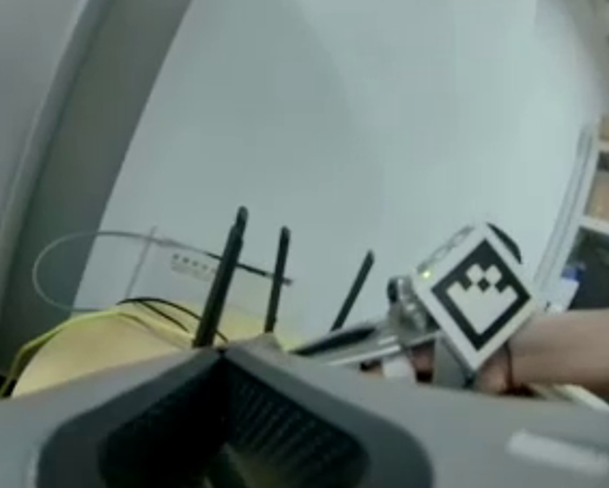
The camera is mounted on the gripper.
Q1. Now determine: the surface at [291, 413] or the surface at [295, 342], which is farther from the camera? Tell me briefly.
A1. That would be the surface at [295, 342].

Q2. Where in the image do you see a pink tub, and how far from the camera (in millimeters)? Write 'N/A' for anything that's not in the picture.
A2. N/A

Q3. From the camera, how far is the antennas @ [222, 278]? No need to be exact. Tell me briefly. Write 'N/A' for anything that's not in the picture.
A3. About 220mm from the camera.

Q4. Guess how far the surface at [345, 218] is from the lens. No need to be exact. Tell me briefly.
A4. The depth is 689mm.

